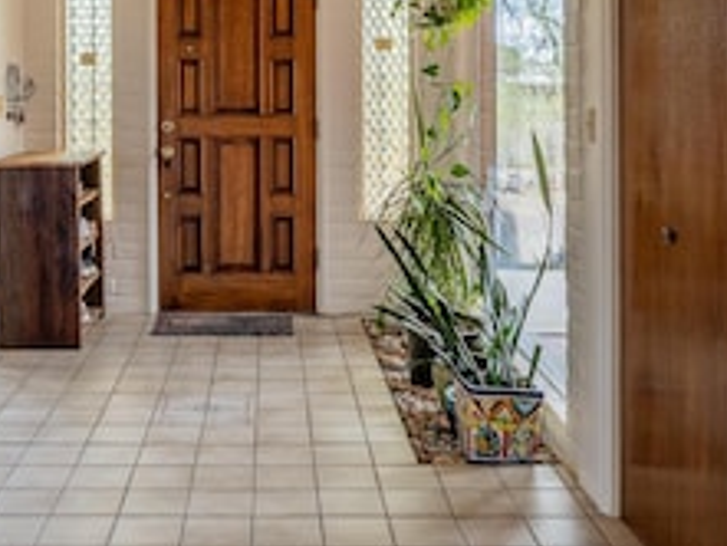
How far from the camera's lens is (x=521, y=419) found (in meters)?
4.38

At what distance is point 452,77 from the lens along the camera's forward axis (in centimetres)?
657

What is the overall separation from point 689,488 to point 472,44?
3.52 m

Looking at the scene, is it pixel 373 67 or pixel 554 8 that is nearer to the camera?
pixel 554 8

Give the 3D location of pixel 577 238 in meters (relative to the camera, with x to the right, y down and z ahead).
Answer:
(0.69, -0.12, 4.17)

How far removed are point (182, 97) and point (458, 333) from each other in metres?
2.94

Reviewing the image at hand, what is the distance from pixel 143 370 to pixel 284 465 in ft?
5.29

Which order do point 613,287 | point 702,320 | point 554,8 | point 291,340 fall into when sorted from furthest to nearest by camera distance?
point 291,340
point 554,8
point 613,287
point 702,320

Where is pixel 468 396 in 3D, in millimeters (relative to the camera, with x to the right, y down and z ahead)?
(357, 429, 4391)

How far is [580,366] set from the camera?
4.17 metres

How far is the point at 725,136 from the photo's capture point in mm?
2878

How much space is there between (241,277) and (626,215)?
379 centimetres

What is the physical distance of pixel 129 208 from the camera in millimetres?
6976

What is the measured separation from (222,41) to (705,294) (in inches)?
175

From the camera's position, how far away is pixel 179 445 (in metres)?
4.46

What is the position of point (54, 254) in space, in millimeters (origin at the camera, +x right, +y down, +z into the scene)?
(-1543, -90, 5980)

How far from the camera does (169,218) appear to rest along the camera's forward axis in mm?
7068

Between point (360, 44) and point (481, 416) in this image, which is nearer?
point (481, 416)

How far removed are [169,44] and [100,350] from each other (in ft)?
6.25

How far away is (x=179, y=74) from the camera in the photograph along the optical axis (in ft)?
22.8

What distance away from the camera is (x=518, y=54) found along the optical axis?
5577mm

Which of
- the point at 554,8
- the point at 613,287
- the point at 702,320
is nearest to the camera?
the point at 702,320

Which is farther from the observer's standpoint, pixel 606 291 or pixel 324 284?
pixel 324 284
